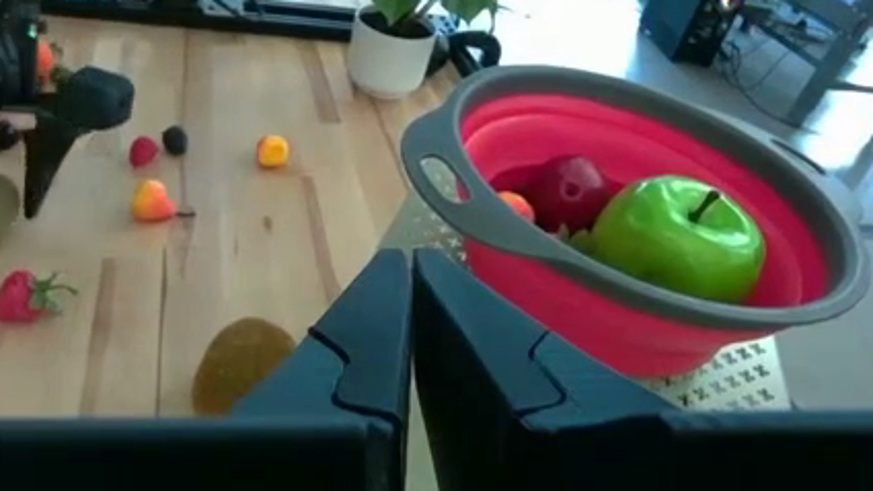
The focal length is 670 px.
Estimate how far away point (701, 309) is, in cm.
24.1
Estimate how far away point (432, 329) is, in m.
0.087
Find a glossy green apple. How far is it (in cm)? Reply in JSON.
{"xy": [676, 235], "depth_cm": 29.2}
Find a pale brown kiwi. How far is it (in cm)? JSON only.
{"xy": [251, 348], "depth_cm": 40.0}
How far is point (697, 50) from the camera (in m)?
3.439
